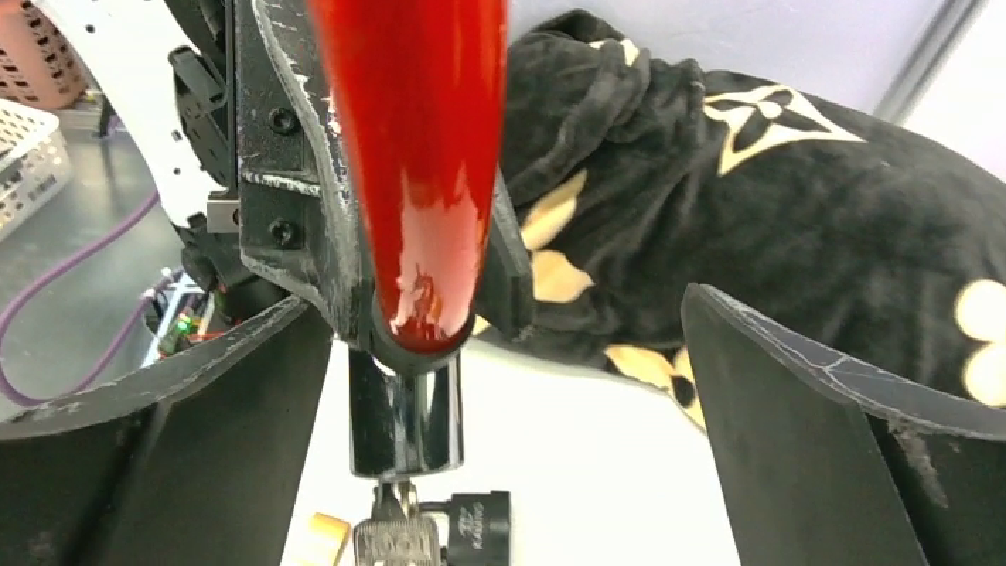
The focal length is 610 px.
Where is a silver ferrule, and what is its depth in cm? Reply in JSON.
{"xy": [406, 411], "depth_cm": 11.7}
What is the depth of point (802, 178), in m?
0.49
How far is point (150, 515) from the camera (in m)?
0.08
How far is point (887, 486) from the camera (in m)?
0.07
